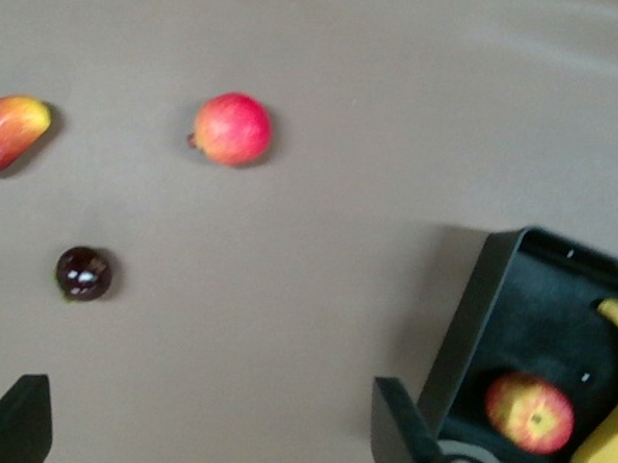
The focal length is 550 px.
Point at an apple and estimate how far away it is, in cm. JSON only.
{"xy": [527, 407], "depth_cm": 52.3}
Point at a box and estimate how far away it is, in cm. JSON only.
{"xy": [527, 315], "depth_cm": 58.1}
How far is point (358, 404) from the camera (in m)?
0.597
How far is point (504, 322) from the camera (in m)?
0.583
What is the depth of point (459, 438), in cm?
58.6
